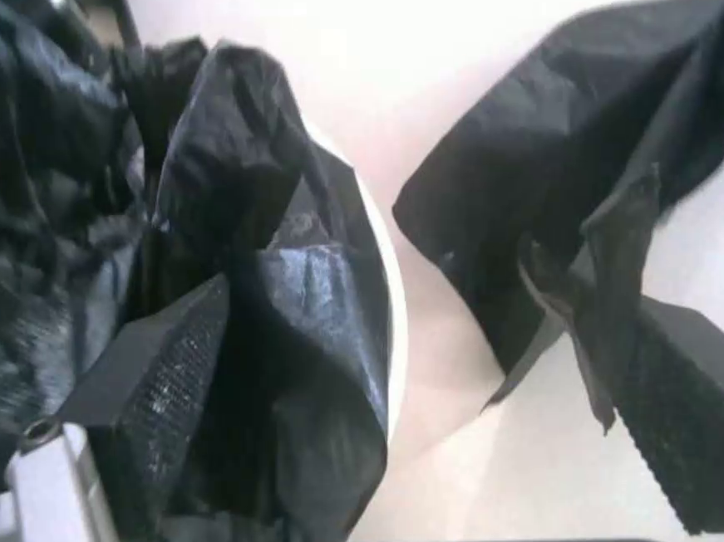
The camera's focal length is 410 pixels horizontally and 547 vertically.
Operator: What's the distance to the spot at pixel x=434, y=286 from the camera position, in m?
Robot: 0.486m or so.
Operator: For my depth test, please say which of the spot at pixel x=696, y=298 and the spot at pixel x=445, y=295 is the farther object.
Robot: The spot at pixel x=445, y=295 is further.
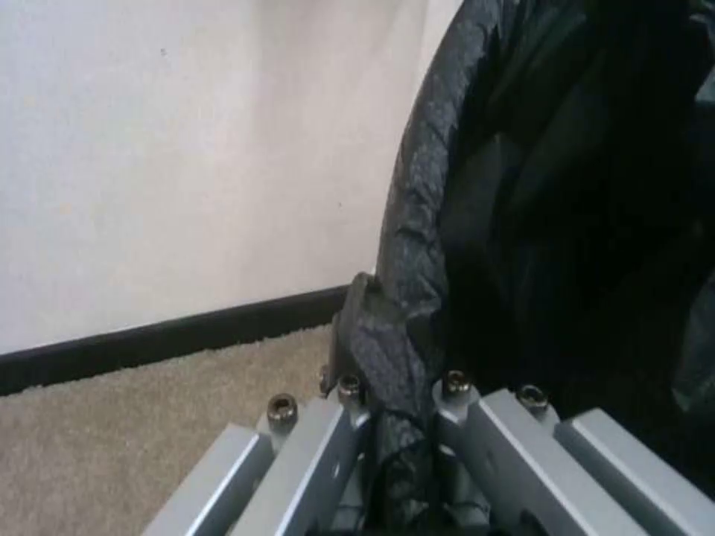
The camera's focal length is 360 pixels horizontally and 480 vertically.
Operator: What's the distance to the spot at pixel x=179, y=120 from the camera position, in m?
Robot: 0.409m or so.
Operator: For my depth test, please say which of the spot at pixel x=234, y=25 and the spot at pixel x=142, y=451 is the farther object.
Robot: The spot at pixel x=142, y=451 is further.
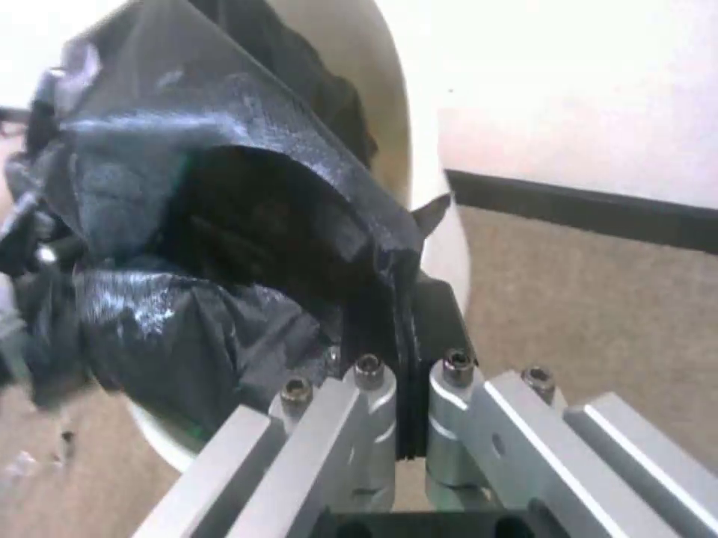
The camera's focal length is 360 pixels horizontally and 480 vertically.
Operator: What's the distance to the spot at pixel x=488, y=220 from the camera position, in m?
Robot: 0.597m or so.
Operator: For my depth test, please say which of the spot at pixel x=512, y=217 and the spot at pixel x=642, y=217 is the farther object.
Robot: The spot at pixel x=512, y=217 is further.
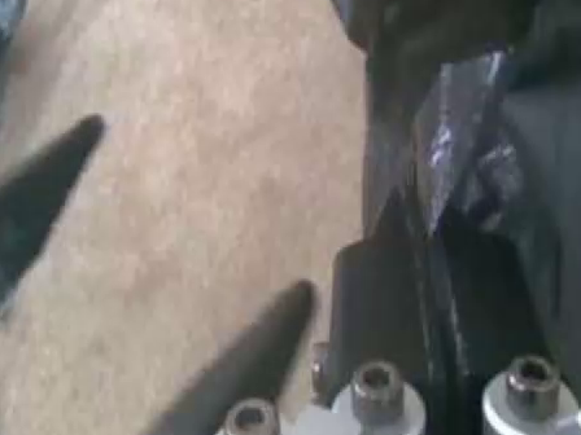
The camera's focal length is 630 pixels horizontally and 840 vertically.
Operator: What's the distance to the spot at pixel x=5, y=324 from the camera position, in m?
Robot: 0.696m or so.
